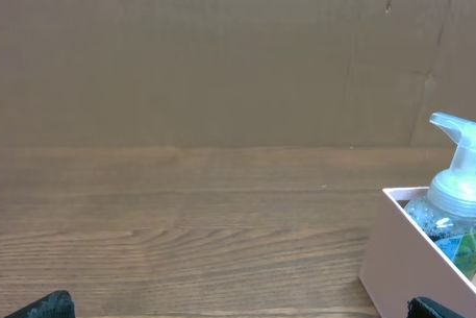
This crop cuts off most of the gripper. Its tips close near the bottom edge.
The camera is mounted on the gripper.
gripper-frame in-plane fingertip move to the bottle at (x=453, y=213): Right: 155 mm / down: 53 mm
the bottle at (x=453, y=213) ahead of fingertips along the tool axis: 144 mm
